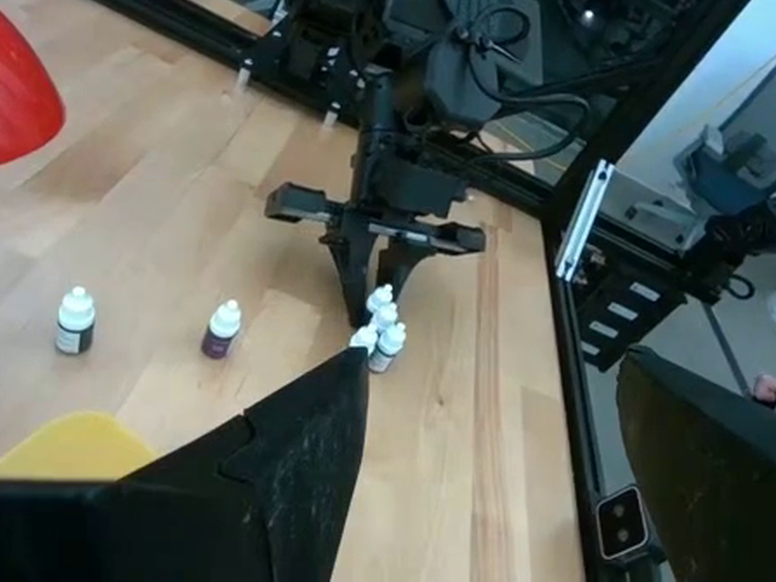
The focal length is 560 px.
Operator: How far does the hand need to go straight ahead to be even with the bottle seen at (78, 306)? Measure in inches. Answer in a sentence.
Robot: Ignoring sideways offset, the bottle seen at (78, 306) is ahead of the fingertips along the gripper's axis by 7.6 inches.
Operator: Is the white cap seen at (224, 324) to your left, gripper-wise?
Robot: yep
Operator: From the camera, how far is the white cap seen at (224, 324)? Measure in inches. Answer in a sentence.
Robot: Relative to the camera, the white cap seen at (224, 324) sits at a depth of 14.2 inches.
Operator: If the gripper were to line up with the bottle seen at (78, 306), would it shift left or right? Answer in a sentence.
Robot: The bottle seen at (78, 306) is positioned to the gripper's left.
